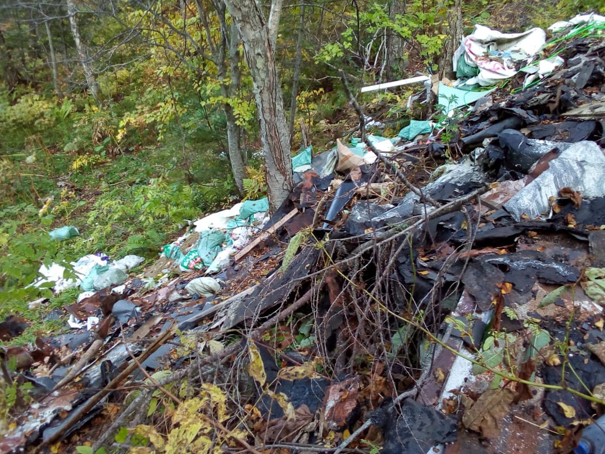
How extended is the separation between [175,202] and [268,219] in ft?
6.59

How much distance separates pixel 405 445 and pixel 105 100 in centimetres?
1228

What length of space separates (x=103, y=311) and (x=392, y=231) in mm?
3020

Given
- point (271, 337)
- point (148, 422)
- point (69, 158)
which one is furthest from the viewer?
point (69, 158)

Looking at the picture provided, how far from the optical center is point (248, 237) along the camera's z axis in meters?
4.55

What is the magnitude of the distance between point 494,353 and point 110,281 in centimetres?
442

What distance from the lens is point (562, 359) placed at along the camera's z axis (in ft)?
5.21

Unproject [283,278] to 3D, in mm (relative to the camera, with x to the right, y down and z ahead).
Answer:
(-127, 360, 2788)

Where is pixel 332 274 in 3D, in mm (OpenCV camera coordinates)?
(181, 285, 2411)

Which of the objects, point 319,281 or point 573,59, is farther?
point 573,59

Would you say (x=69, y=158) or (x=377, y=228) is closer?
(x=377, y=228)

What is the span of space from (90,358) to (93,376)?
1.21ft

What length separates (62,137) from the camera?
34.9ft

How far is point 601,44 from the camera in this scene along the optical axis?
4.66m

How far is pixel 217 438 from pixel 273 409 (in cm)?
43

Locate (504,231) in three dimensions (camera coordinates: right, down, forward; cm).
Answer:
(120, 3, 234)

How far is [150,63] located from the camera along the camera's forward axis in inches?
367

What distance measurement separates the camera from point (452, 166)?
352 cm

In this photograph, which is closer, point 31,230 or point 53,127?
point 31,230

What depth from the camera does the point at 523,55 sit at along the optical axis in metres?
5.44

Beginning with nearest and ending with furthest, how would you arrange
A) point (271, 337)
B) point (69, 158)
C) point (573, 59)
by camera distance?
1. point (271, 337)
2. point (573, 59)
3. point (69, 158)

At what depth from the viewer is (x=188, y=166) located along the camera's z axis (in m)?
6.83

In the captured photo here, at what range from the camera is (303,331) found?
2.55 metres
